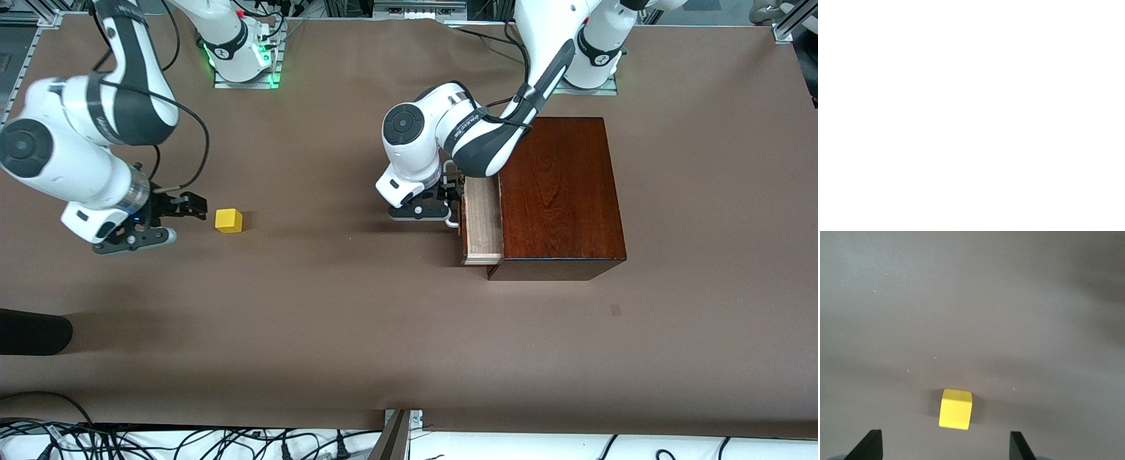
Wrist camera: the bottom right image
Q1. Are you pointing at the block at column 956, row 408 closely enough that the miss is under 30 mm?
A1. No

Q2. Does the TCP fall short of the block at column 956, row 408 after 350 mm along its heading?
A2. No

